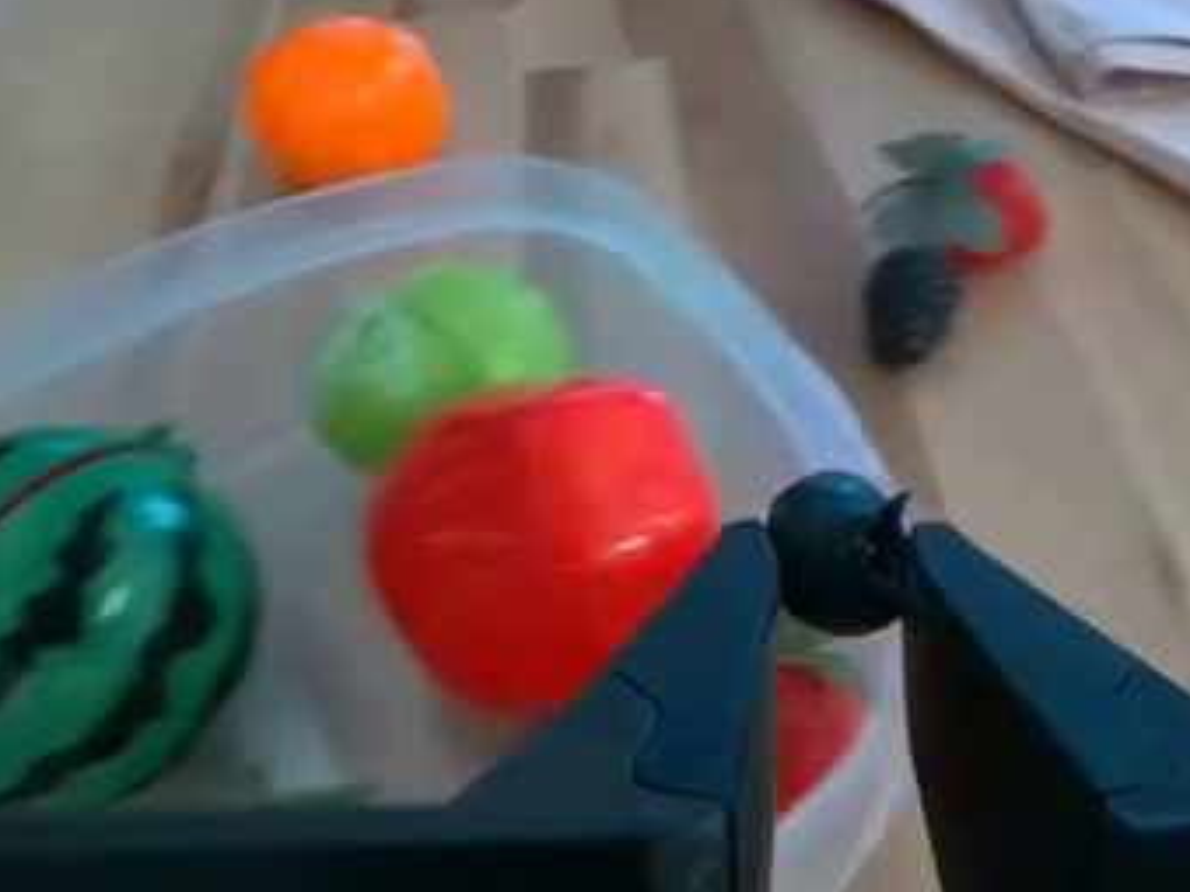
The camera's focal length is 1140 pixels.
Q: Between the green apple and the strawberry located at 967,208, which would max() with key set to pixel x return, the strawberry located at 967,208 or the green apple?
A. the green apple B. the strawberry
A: B
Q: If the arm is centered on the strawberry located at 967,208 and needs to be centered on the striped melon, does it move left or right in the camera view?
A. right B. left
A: B
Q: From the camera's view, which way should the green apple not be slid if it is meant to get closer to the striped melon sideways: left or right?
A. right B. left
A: A
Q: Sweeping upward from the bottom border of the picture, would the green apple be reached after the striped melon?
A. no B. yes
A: B
